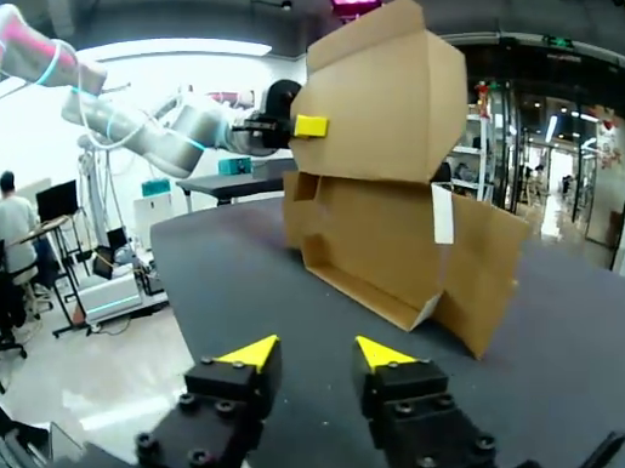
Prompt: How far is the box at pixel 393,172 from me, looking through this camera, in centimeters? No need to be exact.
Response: 21 centimeters

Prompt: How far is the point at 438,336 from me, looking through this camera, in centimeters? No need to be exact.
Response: 22 centimeters

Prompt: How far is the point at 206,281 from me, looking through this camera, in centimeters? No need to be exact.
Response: 34 centimeters

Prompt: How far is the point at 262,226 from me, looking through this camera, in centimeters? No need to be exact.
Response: 60 centimeters

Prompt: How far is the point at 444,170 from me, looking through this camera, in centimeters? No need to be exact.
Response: 175 centimeters

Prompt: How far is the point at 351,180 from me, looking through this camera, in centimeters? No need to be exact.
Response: 31 centimeters

